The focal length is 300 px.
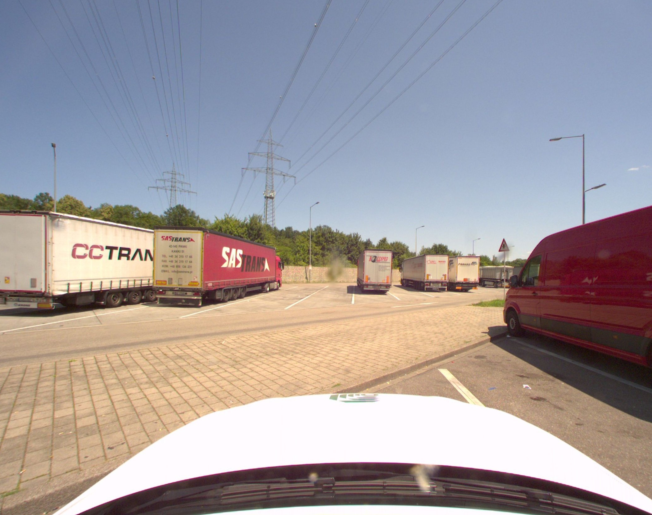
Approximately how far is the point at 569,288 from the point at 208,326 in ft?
32.3

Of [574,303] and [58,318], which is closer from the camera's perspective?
[574,303]

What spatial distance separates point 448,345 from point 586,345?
2367 millimetres

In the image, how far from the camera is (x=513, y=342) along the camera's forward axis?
673cm

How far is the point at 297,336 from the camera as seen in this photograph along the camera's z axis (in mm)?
7264

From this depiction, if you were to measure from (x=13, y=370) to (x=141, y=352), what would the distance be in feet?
5.23

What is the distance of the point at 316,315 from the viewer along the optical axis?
12.6 meters

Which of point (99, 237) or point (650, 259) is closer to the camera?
point (650, 259)

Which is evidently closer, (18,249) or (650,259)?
(650,259)

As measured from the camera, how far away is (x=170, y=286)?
51.8 ft

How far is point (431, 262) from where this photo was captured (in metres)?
31.1

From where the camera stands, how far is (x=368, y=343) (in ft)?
21.2

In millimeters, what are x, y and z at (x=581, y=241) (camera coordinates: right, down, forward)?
(4671, -300, 5174)

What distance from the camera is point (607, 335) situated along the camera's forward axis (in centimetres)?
435

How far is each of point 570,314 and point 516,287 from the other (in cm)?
229

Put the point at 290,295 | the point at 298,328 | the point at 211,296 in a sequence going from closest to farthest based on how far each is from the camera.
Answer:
the point at 298,328
the point at 211,296
the point at 290,295

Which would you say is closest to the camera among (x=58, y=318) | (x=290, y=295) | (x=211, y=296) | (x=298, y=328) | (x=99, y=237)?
(x=298, y=328)

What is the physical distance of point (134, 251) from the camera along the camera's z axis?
16.7 m

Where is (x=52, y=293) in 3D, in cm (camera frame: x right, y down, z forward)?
(-1048, 141, 1241)

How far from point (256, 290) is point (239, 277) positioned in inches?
204

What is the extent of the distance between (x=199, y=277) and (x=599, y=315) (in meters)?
15.0

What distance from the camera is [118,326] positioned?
10466 millimetres

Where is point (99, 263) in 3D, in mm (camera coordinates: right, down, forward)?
(-10166, 304, 14505)
